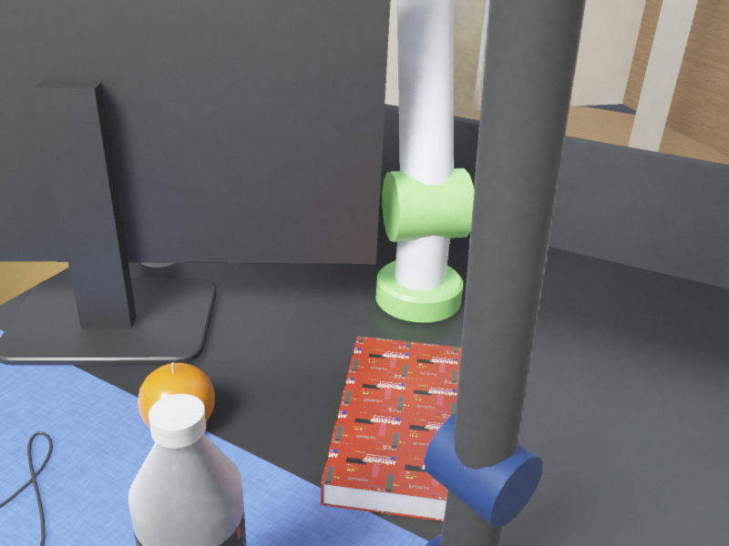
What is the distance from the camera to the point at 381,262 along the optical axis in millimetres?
957

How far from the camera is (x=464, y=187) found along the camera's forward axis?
2.549 feet

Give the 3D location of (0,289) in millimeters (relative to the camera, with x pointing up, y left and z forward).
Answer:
(-47, 1019, 1949)

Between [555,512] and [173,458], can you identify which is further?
[555,512]

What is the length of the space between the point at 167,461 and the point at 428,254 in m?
0.474

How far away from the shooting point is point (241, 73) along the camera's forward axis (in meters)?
0.671

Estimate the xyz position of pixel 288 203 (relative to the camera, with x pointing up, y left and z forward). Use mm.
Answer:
(74, 81, 742)

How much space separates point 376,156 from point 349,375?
227mm

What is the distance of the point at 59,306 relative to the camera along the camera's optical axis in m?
0.814

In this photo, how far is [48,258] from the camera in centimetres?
76.0

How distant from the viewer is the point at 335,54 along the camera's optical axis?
667 mm

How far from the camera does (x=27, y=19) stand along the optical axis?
0.636 m

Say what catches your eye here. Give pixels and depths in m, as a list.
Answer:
- bottle (186, 483): 0.390 m

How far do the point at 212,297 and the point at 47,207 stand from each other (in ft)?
0.695

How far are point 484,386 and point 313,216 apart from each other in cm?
40.2

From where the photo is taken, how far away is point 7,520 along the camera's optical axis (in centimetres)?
56.1

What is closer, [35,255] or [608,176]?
[35,255]

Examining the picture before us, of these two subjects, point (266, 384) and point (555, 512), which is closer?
point (555, 512)
